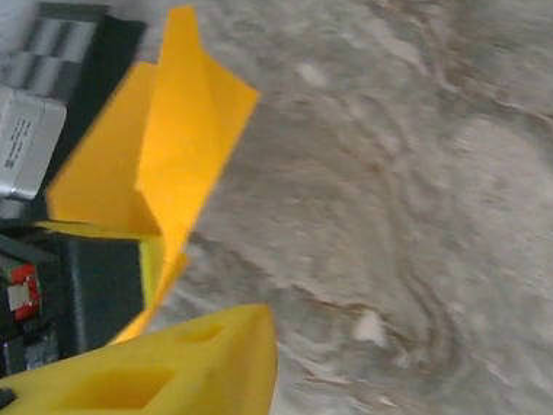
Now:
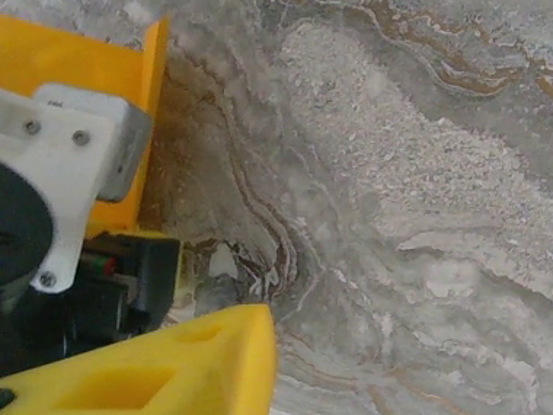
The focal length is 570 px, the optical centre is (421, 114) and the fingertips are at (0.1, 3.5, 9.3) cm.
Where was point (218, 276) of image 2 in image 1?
[363, 341]
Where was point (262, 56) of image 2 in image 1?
[434, 140]
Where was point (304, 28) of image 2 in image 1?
[481, 123]
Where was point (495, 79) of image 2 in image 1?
out of view
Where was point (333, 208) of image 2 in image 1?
[494, 302]
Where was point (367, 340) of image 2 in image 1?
out of view
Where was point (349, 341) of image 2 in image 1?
out of view
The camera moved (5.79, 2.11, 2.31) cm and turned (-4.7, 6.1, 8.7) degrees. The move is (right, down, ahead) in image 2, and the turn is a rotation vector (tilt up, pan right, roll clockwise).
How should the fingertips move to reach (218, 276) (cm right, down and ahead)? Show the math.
In image 1: (363, 341)
Lens distortion: small
Without the rotation = (363, 341) rotated by (4.7, -6.1, -8.7) degrees = (335, 302)
Parallax in x = 335 - 218 = 117 px
Pixels from centre = 335 - 421 = -86 px
Depth = (focal length * move right - pixels from centre * move ahead) / parallax = (570 * 5.79 - (-86) * 2.31) / 117 = (3300.3 - (-198.66)) / 117 = 3498.96 / 117 = 29.9 cm
Right of the camera = (x - centre x) * depth / focal length = (218 - 421) * 29.9 / 570 = -10.6 cm
Down from the camera = (y - centre y) * depth / focal length = (276 - 114) * 29.9 / 570 = 8.5 cm
Offset = (right, down, depth) - fingertips = (-10.6, 8.5, 29.9) - (0.1, 3.5, 9.3) = (-10.7, 5.0, 20.6) cm
Would closing now pinch that exact spot? no
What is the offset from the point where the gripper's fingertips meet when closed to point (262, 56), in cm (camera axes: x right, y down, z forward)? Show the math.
In image 1: (434, 140)
Lens distortion: small
Without the rotation = (434, 140) rotated by (4.7, -6.1, -8.7) degrees = (374, 96)
Parallax in x = 374 - 262 = 112 px
Pixels from centre = 374 - 421 = -47 px
Depth = (focal length * move right - pixels from centre * move ahead) / parallax = (570 * 5.79 - (-47) * 2.31) / 112 = (3300.3 - (-108.57)) / 112 = 3408.87 / 112 = 30.4 cm
Right of the camera = (x - centre x) * depth / focal length = (262 - 421) * 30.4 / 570 = -8.5 cm
Down from the camera = (y - centre y) * depth / focal length = (56 - 114) * 30.4 / 570 = -3.1 cm
Offset = (right, down, depth) - fingertips = (-8.5, -3.1, 30.4) - (0.1, 3.5, 9.3) = (-8.6, -6.6, 21.1) cm
Would closing now pinch that exact spot? no
